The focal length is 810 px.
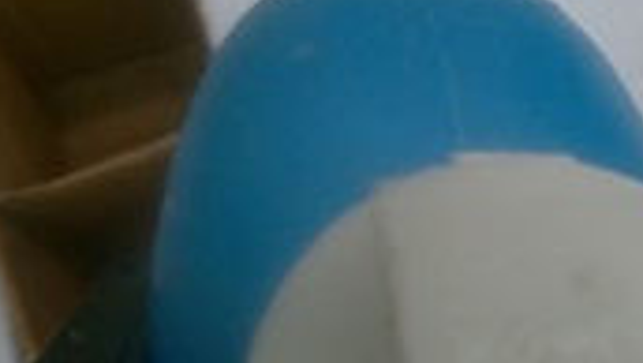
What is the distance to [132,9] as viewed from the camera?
412 millimetres

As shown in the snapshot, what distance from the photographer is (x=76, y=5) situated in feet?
1.285

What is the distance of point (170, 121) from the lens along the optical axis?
470 millimetres

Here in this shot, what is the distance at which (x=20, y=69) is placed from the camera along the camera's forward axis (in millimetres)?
415

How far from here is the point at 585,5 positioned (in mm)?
486

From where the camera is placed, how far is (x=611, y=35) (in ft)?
1.583

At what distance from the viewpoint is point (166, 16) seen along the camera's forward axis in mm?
434

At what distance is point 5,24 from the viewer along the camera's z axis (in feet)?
1.262
